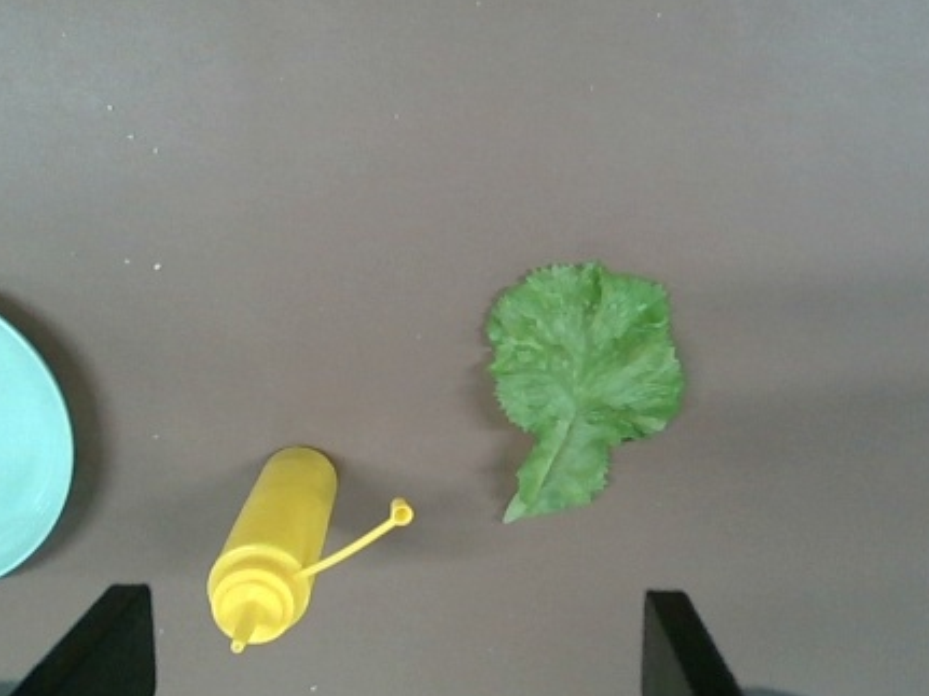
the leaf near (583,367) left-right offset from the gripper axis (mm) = right: 86
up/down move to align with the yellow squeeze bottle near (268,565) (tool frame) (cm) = down: 8.5
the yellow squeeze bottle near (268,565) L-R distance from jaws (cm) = left: 7.6
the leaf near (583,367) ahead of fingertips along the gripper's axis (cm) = 33.6
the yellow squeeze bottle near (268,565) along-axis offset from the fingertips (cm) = 21.1
